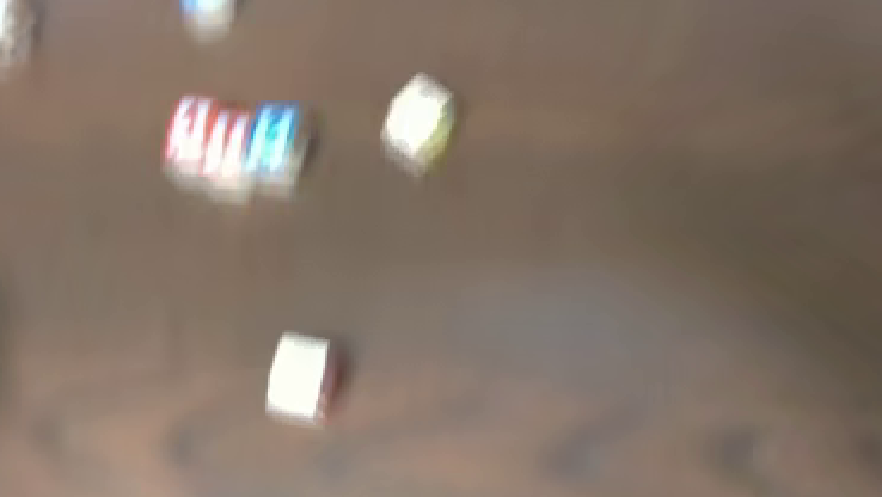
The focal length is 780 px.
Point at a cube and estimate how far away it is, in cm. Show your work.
Position in the image: (417, 125)
Edges: (392, 105), (446, 141)
Apparent size = √((446 - 392)² + (141 - 105)²) = 65 px
Real size ≈ 4.2 cm
Distance from the camera = focal length × real size / apparent size = 780 × 4.2 / 65 = 50.4 cm
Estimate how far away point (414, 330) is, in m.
0.49
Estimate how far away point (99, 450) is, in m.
0.49
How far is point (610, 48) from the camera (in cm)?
53.9
